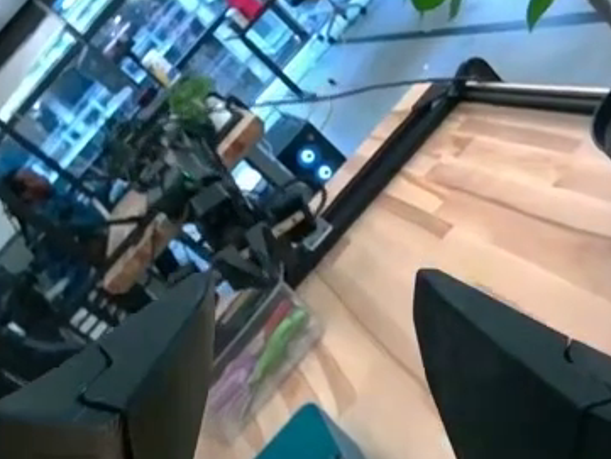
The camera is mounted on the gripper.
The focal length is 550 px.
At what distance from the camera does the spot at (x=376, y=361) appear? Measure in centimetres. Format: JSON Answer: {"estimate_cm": 63.2}
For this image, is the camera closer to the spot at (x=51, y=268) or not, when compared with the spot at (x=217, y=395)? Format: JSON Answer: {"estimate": false}
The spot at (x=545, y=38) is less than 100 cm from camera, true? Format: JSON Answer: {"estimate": false}
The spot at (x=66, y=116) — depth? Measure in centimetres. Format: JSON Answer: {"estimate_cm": 435.3}
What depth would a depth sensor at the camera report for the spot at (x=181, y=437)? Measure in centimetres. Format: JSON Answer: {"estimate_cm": 8.2}
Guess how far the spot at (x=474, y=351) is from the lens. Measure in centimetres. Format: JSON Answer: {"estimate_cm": 8.4}
